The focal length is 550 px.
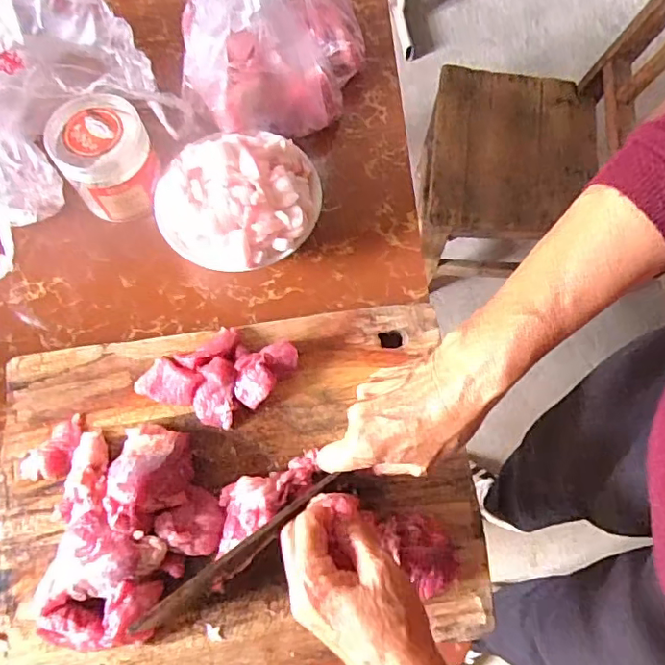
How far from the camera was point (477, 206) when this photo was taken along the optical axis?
91.2 cm

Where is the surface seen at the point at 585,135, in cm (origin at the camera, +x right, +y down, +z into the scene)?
(43.3, -33.8, 94.8)

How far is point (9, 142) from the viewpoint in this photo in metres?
0.528

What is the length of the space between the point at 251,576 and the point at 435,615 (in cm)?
14.5

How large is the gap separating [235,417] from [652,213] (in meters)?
0.335

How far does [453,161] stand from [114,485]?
0.747 metres

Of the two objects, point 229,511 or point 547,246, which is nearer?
point 547,246

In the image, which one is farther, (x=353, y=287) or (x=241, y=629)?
(x=353, y=287)

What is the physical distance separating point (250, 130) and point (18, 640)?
1.539 feet

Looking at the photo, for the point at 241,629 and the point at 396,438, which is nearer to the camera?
the point at 396,438

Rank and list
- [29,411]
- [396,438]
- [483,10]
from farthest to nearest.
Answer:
[483,10] → [29,411] → [396,438]

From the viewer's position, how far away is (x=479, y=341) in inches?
12.98

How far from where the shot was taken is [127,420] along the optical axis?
0.476 meters

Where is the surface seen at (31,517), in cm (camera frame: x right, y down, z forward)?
(-24.4, 15.0, 44.9)

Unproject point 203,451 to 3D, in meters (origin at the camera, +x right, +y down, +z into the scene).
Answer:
(-0.108, 0.099, 0.463)

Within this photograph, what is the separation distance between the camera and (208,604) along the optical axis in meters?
0.424

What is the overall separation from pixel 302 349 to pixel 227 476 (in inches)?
4.93

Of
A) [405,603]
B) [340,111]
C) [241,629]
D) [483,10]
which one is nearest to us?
[405,603]

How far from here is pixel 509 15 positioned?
140.8cm

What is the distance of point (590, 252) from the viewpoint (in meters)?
0.309

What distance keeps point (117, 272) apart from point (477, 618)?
17.38 inches

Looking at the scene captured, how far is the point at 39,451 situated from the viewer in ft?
1.511

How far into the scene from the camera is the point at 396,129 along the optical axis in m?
0.604
